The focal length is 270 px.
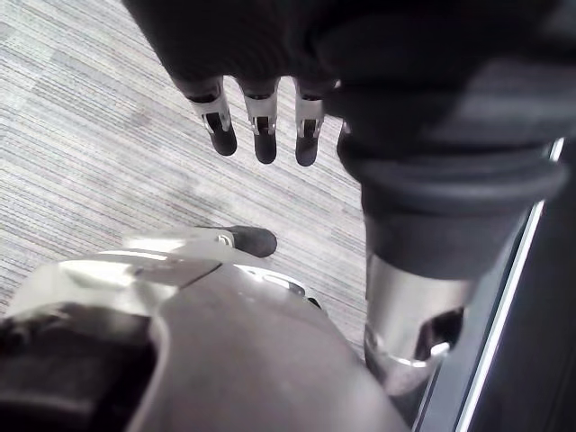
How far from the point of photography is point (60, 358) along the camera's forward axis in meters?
0.085

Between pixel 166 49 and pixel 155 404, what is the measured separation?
4.13 inches

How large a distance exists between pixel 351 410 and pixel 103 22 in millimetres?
740

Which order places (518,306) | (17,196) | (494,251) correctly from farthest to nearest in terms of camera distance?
(518,306) > (17,196) > (494,251)

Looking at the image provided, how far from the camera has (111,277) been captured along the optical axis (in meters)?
0.132

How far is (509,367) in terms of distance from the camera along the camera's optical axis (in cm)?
61.1

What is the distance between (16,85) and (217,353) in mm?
694

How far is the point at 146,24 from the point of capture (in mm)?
75

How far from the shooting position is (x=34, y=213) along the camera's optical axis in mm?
493

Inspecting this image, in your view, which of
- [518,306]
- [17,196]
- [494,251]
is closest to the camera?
[494,251]

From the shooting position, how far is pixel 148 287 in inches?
4.96

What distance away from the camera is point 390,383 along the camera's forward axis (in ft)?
0.302

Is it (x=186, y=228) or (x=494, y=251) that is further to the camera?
(x=186, y=228)

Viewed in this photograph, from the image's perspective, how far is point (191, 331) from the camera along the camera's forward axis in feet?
0.341

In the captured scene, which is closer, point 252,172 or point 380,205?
point 380,205

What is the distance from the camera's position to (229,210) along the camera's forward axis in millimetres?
573

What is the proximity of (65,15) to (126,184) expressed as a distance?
1.107 ft

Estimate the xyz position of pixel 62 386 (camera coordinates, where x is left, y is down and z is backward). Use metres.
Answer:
(0.068, 0.047, -0.079)

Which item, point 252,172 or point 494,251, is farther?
point 252,172

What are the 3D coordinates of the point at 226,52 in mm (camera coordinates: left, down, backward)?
(20, -50, -80)

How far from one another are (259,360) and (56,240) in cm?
58.9

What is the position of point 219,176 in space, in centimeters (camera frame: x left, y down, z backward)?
(16.1, -9.9, -56.9)

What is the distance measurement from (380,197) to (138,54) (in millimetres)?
665
